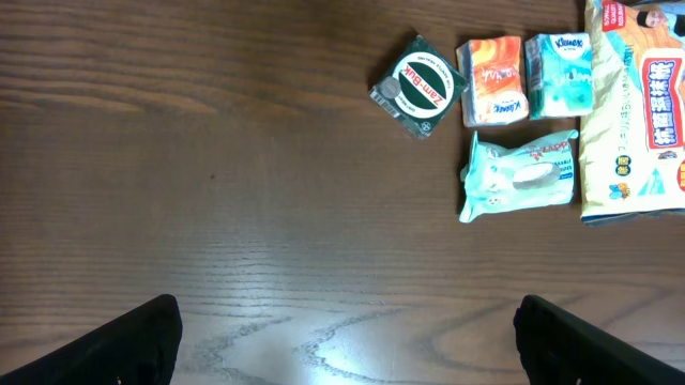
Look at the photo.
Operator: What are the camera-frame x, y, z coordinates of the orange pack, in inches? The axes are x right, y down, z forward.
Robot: (4.9, -4.6, 11.7)
